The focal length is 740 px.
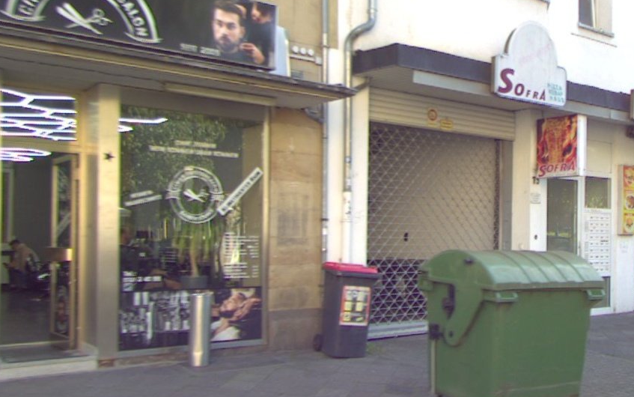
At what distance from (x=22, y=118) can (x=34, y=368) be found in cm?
457

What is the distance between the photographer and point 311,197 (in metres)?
9.26

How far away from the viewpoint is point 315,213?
927cm

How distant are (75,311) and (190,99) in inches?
98.1

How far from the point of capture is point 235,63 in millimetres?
7657

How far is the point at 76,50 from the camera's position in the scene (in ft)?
22.6

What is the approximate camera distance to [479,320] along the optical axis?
18.6ft

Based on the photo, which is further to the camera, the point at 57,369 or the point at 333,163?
the point at 333,163

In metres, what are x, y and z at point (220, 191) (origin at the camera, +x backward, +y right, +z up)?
(-9.68, -1.19, 0.08)

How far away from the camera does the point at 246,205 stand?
30.6 ft

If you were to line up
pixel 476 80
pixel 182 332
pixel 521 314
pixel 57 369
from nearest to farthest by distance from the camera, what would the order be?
pixel 521 314, pixel 57 369, pixel 182 332, pixel 476 80

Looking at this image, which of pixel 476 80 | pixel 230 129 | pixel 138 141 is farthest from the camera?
pixel 138 141

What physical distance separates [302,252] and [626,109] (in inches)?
227

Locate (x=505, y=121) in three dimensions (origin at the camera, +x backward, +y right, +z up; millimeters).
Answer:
(-11633, 3014, 1184)

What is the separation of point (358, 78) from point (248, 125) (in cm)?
154

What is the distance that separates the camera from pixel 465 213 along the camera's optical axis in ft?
41.6

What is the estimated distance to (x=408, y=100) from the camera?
10.6 meters

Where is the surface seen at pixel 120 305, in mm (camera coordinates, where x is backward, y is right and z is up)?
(-7973, -1988, -1061)

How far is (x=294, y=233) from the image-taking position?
9.14 metres

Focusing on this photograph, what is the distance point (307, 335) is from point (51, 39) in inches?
167

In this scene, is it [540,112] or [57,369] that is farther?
[540,112]

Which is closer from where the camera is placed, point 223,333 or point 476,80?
point 223,333

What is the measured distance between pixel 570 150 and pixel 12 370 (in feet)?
25.6
